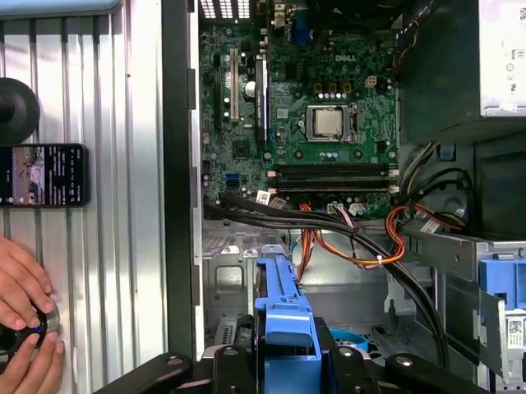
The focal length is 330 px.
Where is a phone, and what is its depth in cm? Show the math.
Pixel: (43, 176)
Endpoints: (44, 144), (44, 207)
Apparent size = 207 - 144 = 63 px
True size ≈ 7.7 cm
Depth = focal length · true size / apparent size = 330 · 7.7 / 63 = 40.3 cm
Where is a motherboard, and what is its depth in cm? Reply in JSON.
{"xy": [298, 100], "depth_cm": 40.3}
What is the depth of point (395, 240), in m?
0.359
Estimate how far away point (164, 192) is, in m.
0.244
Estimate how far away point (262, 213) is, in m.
0.337
